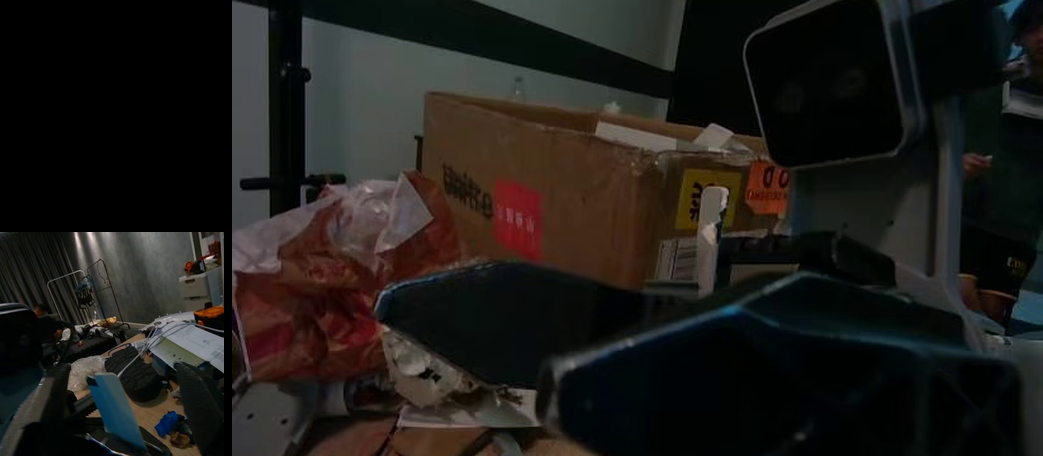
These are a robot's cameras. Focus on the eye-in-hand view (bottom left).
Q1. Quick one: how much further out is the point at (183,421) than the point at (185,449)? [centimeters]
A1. 4.4 centimetres behind.

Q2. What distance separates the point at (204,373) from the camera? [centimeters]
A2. Its depth is about 8.5 centimetres.

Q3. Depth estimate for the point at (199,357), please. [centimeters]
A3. Depth: 36.8 centimetres.

